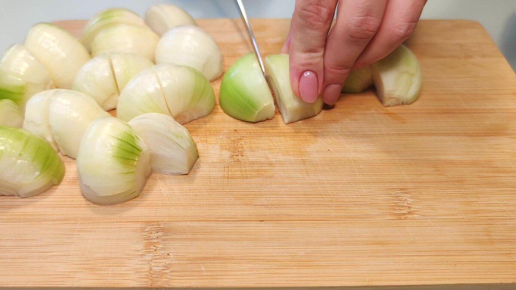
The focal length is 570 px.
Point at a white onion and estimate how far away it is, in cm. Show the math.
Location: (112, 162)
Edge pixels: (110, 117), (114, 203)
Span in pixels = sqrt((114 - 110)^2 + (203 - 117)^2) = 86 px
True span: about 4.3 cm
Depth = focal length * true span / span in pixels = 570 * 4.3 / 86 = 28.5 cm
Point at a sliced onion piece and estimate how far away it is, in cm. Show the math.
Location: (167, 94)
Edge pixels: (120, 96), (213, 92)
Span in pixels = sqrt((213 - 120)^2 + (96 - 92)^2) = 93 px
True span: about 5.1 cm
Depth = focal length * true span / span in pixels = 570 * 5.1 / 93 = 31.3 cm
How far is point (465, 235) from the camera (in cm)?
27.7
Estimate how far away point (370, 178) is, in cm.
30.2
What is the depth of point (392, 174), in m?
0.304
